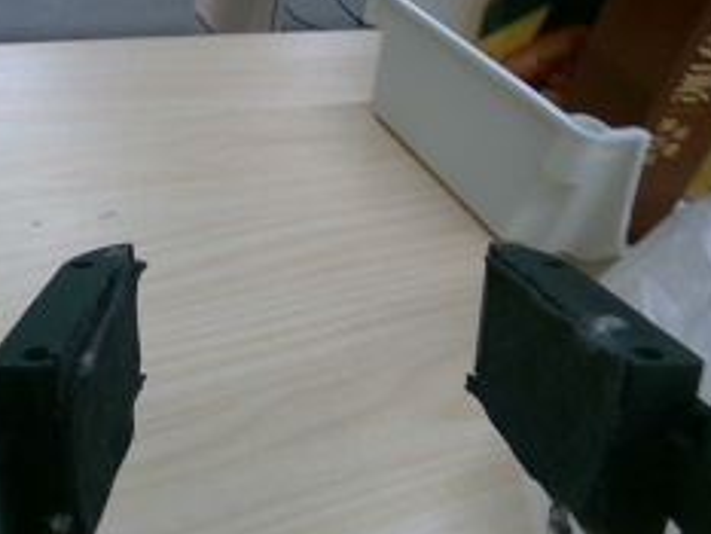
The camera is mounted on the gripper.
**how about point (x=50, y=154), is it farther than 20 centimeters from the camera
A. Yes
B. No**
A

